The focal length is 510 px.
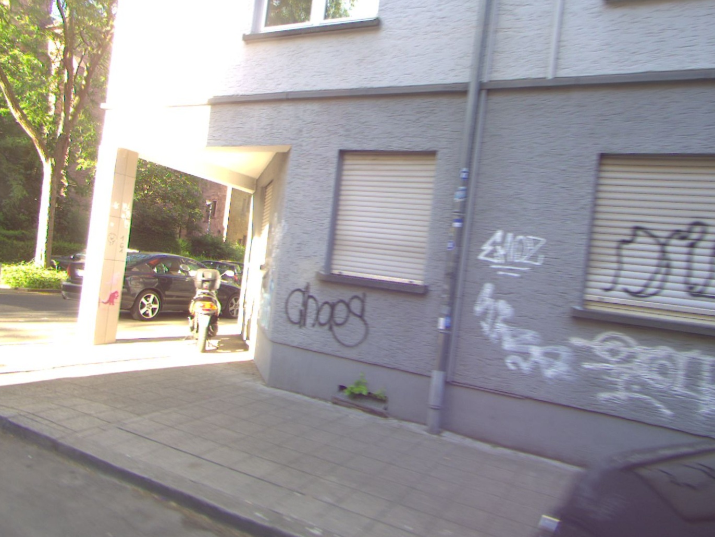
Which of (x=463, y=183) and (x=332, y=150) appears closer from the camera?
(x=463, y=183)

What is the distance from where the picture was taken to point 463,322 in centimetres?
505

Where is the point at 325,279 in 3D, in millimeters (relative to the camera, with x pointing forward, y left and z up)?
(5716, 352, -122)

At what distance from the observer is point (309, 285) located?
19.3 ft

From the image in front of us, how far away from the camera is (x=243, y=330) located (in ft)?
32.3

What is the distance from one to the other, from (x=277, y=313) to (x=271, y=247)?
124 centimetres

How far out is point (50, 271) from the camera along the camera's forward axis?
16933 mm

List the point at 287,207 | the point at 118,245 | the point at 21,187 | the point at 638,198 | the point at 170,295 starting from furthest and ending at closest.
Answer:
1. the point at 21,187
2. the point at 170,295
3. the point at 118,245
4. the point at 287,207
5. the point at 638,198

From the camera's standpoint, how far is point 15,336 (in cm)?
779

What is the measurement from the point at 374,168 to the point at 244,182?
5.08 m

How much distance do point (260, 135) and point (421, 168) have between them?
2.16 meters

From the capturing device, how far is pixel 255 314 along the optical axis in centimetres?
792

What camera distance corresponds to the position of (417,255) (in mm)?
5410

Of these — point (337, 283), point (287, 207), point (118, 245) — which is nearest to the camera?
point (337, 283)

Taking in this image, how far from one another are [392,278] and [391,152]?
1.31m

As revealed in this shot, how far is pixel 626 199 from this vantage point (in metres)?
4.55

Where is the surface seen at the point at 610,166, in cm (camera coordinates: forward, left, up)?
(463, -230, 89)

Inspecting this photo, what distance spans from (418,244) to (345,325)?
1174mm

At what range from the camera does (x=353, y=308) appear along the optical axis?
18.4 ft

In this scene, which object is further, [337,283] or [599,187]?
[337,283]

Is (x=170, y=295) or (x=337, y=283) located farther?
(x=170, y=295)

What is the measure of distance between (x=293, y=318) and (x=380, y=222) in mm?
1476

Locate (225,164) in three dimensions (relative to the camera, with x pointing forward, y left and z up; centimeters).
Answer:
(918, 233, 176)
